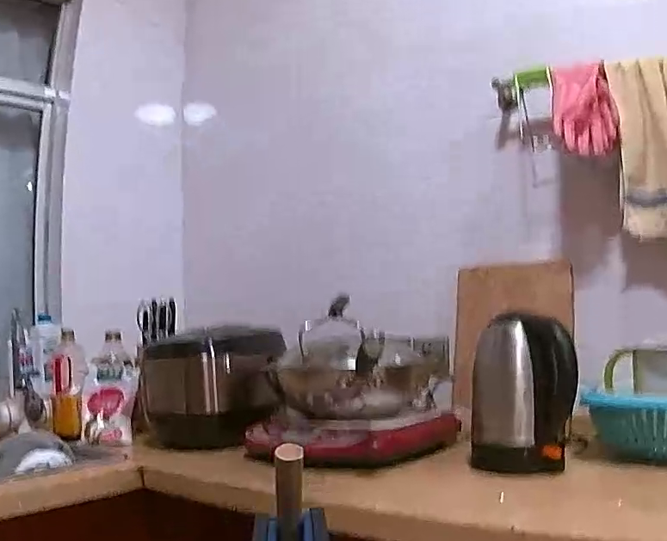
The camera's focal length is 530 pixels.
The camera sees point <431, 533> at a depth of 20.3in.
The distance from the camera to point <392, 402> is 34.2in.
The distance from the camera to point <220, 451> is 37.8in.
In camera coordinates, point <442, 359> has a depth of 43.3in.
